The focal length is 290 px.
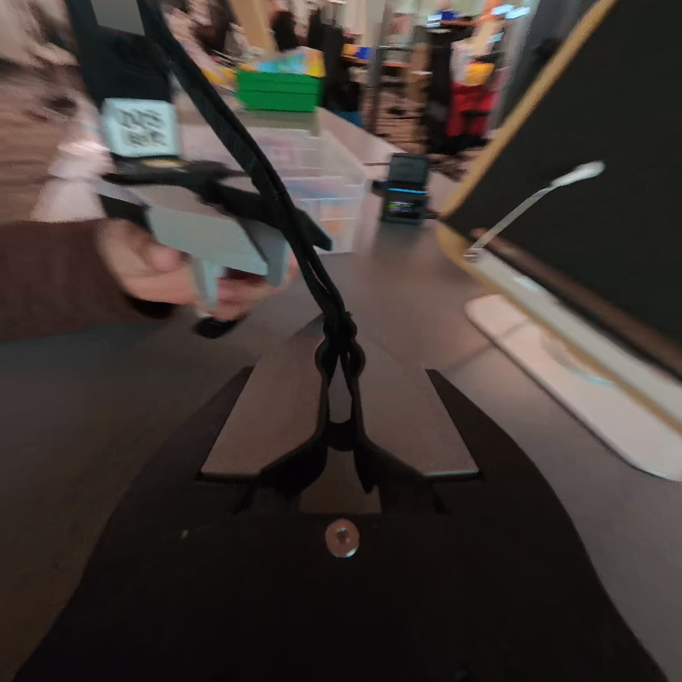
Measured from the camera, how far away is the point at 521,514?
0.06 metres

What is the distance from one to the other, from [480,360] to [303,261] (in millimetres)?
243

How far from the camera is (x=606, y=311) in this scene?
19.3cm

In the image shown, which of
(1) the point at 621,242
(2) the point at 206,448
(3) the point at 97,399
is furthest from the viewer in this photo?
(3) the point at 97,399

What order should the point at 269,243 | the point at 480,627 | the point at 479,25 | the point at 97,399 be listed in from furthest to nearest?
the point at 479,25 > the point at 97,399 > the point at 269,243 > the point at 480,627

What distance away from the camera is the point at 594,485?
0.22 m

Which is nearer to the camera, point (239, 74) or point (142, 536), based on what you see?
point (142, 536)

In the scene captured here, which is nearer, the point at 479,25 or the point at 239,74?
the point at 239,74

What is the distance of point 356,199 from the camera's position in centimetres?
34.6

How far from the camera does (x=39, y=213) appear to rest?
1.324ft

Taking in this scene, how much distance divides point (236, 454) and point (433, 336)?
273 mm

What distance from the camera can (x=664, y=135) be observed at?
0.601 feet

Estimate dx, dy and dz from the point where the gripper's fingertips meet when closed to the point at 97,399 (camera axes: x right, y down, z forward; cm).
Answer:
(-19.0, 5.9, 7.1)

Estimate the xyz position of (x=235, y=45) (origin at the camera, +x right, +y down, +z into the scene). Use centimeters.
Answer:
(-121.1, -339.0, 328.0)

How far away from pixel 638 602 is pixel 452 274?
335 millimetres

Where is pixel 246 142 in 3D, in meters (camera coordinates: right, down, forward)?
(-0.030, -0.063, 0.092)

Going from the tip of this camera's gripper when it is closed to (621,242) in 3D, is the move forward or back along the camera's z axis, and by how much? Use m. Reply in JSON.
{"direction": "forward", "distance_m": 0.039}

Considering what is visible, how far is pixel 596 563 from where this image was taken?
7.17 inches

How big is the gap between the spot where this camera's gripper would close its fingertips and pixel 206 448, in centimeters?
9.8

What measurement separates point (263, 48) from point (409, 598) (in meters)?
1.67

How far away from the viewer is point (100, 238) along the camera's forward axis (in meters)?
0.23

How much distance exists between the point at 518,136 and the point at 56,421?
0.43 meters

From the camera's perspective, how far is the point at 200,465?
0.07 m

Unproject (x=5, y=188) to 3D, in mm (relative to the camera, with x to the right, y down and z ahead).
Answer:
(-2424, -1104, 2065)

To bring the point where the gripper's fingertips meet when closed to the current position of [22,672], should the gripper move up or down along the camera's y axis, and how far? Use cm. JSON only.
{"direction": "down", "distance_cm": 5.9}

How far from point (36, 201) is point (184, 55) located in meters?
2.92
